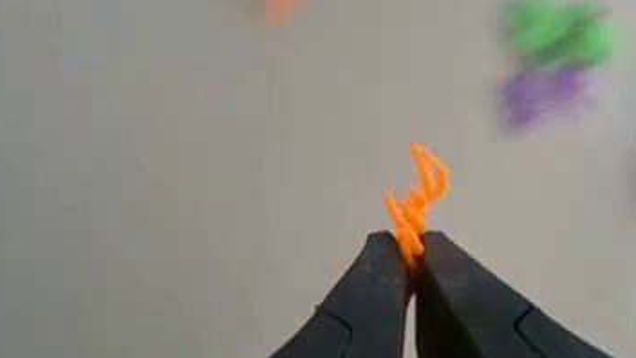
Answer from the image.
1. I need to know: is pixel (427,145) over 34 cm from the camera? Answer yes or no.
no
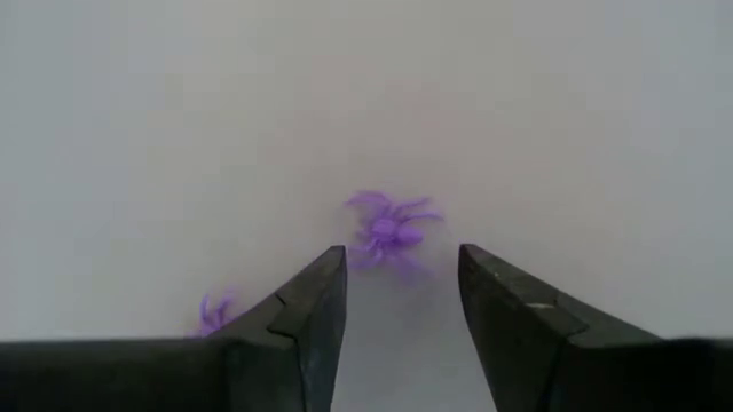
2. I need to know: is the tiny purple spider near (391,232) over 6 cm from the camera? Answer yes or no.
yes
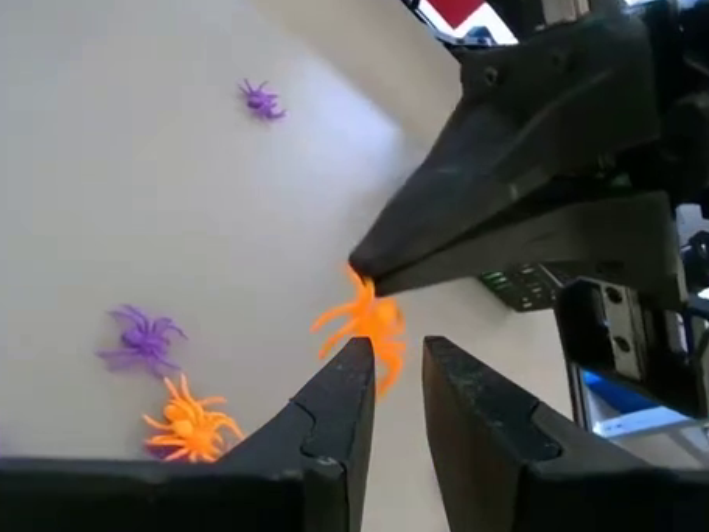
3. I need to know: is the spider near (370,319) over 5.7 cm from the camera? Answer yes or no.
yes
